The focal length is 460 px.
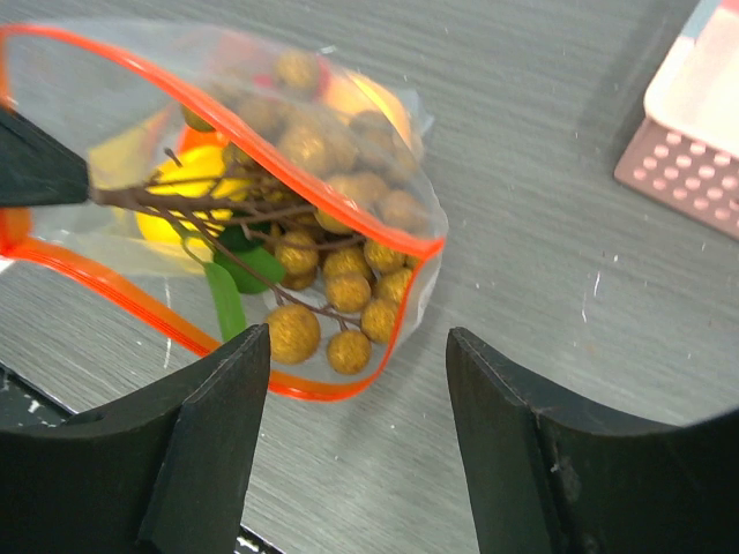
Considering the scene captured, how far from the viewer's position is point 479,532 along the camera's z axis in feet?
0.353

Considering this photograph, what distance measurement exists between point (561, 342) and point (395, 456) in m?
0.141

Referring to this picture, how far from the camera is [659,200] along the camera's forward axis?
1.096 ft

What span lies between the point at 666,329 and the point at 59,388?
17.82 inches

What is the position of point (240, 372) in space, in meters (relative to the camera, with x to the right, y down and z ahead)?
(-0.031, 0.023, 0.114)

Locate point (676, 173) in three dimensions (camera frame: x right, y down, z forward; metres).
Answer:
(0.210, -0.073, 0.302)

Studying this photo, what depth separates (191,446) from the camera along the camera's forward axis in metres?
0.082

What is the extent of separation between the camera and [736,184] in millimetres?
280

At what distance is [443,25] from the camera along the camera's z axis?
0.411 meters

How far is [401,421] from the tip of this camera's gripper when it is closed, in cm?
18.6

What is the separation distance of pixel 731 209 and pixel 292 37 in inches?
15.14

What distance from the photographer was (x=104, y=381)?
34.8cm

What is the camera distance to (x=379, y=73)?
0.403m

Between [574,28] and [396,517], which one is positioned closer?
[396,517]

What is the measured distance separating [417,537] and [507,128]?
0.315m

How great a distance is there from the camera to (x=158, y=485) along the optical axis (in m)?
0.069

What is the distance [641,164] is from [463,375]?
277 mm

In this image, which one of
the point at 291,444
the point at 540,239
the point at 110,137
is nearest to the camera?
the point at 291,444

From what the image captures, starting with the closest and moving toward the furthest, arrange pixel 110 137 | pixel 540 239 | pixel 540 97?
1. pixel 540 239
2. pixel 540 97
3. pixel 110 137

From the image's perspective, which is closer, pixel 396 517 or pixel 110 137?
pixel 396 517

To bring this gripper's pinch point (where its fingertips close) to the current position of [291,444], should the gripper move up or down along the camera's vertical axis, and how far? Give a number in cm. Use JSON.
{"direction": "down", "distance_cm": 9.7}

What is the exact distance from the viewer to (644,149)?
30.1cm

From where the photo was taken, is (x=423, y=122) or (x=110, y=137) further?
(x=110, y=137)

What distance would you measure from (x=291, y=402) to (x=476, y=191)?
0.215 m

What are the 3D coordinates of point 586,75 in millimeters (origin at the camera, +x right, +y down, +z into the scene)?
(188, -175, 379)

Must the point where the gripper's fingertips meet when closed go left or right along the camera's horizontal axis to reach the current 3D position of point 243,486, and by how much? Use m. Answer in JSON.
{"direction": "left", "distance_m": 0.029}

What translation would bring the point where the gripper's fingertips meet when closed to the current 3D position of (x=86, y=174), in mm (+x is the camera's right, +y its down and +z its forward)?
(-101, -58, 18)
